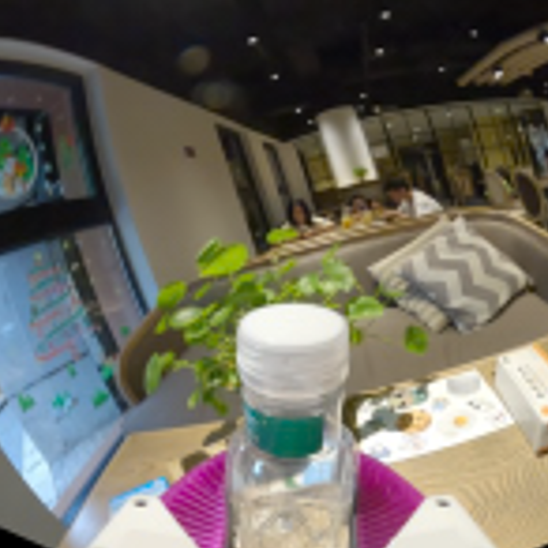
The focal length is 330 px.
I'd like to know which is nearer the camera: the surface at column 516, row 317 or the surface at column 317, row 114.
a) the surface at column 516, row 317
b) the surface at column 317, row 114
a)
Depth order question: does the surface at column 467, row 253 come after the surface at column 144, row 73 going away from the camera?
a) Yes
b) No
b)
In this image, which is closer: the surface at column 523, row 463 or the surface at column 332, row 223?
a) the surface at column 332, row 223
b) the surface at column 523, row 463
b)
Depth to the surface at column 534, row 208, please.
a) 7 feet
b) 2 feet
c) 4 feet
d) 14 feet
a)
